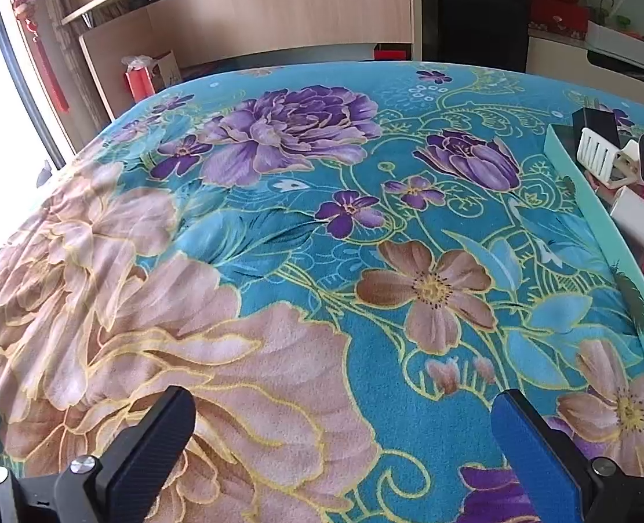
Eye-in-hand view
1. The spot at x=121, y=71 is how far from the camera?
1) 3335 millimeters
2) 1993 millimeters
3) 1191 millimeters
3)
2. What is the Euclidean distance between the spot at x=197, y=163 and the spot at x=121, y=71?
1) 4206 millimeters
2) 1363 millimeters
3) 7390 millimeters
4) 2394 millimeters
2)
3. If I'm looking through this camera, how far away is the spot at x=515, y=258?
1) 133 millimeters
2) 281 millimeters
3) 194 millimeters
3)
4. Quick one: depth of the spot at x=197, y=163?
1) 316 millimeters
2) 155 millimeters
1)
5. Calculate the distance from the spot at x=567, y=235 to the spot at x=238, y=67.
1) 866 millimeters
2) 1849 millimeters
2)
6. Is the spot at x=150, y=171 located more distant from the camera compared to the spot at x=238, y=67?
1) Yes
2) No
2)
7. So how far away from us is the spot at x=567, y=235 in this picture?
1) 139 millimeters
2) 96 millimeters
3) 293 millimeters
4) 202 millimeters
4)
